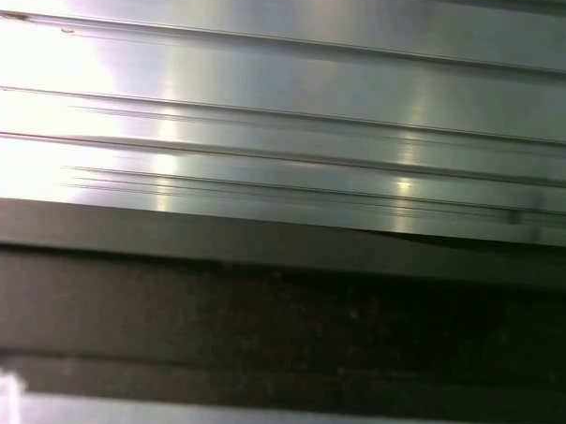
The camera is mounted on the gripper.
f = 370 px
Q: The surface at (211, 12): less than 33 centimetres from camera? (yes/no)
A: Yes.
